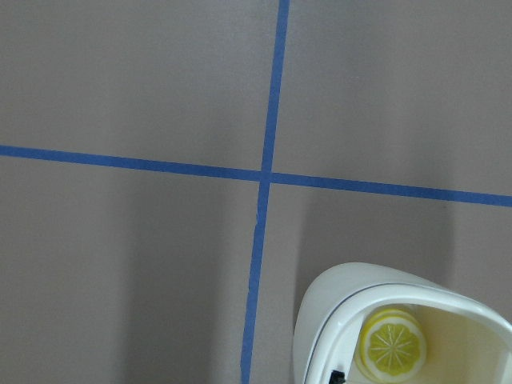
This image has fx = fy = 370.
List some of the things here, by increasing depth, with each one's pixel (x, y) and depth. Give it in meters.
- white plastic bowl: [469, 342]; 0.277 m
- yellow lemon slice: [393, 344]; 0.333 m

